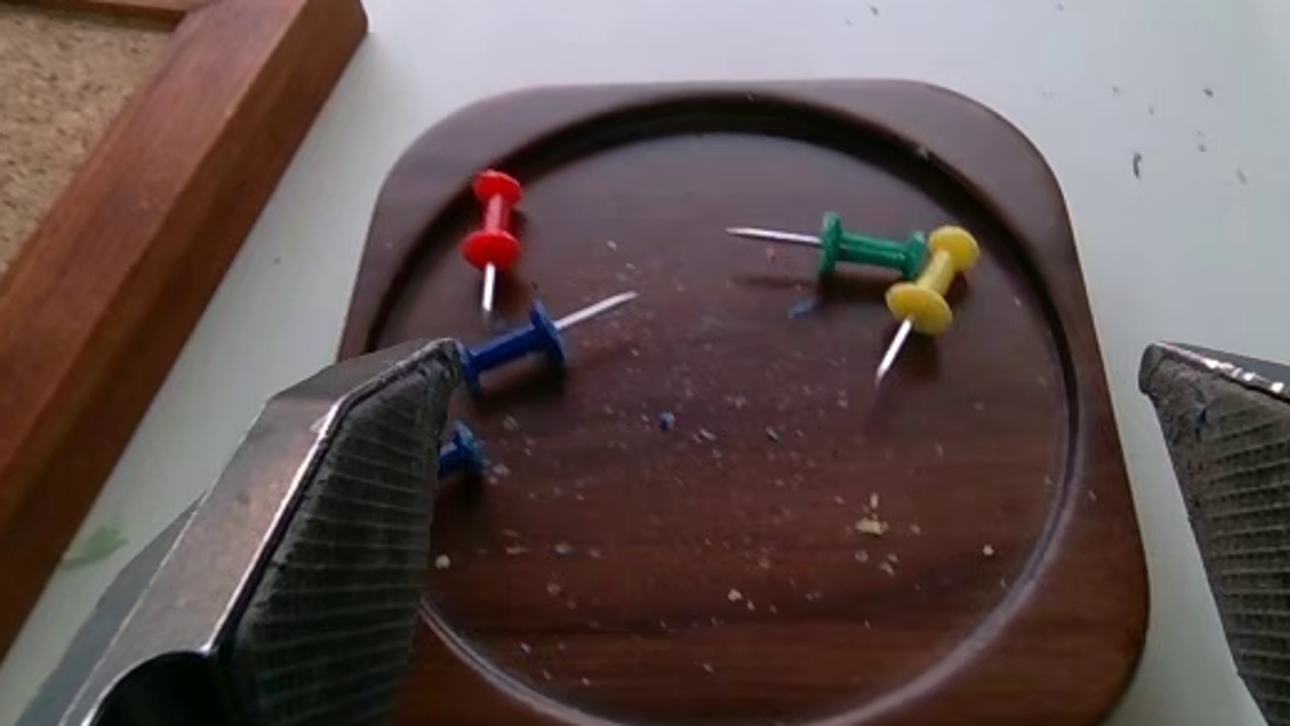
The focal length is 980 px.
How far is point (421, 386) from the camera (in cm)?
9.1
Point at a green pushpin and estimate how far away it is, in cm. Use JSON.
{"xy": [841, 247], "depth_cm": 13.2}
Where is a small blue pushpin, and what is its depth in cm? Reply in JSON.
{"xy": [461, 453], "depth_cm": 11.8}
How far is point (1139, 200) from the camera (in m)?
0.147
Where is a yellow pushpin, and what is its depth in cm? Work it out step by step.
Position in the image: (920, 304)
Endpoints: (885, 351), (973, 237)
Size in the image = sqrt((973 - 885)^2 + (351 - 237)^2) = 144 px
True size: about 2.0 cm
Depth = focal length * true size / size in the image = 980 * 2.0 / 144 = 13.6 cm
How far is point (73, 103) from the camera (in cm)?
15.4
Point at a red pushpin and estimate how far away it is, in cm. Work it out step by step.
Position in the image: (488, 247)
Endpoints: (492, 170), (492, 299)
Size in the image = 299 - 170 = 129 px
True size: about 1.8 cm
Depth = focal length * true size / size in the image = 980 * 1.8 / 129 = 13.7 cm
